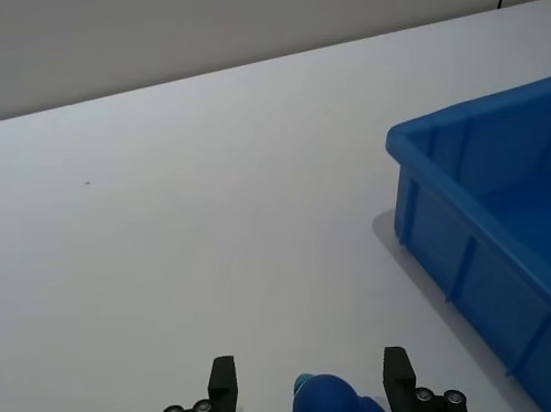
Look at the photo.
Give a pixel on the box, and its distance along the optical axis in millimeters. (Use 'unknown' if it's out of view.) (506, 101), 229 mm
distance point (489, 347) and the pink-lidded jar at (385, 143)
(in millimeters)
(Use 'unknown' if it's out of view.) unknown
